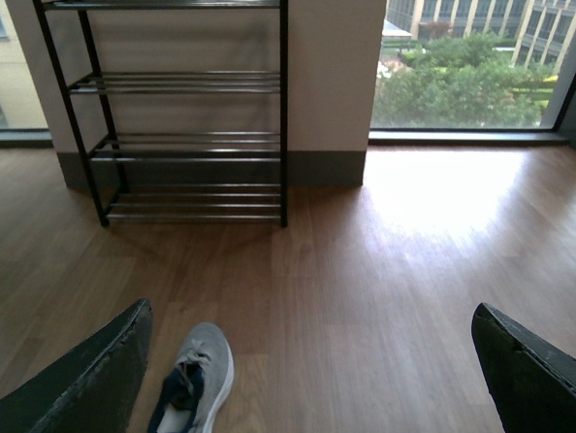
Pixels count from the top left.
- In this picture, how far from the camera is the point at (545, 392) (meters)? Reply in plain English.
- The camera depth at the point at (545, 392) is 0.075m.
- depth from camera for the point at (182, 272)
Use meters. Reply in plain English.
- The point at (182, 272) lies at roughly 0.866m from the camera.
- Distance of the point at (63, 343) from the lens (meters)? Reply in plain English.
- The range from the camera to the point at (63, 343) is 0.693m.
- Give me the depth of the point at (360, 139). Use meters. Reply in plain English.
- The estimated depth of the point at (360, 139) from the camera is 1.142m.
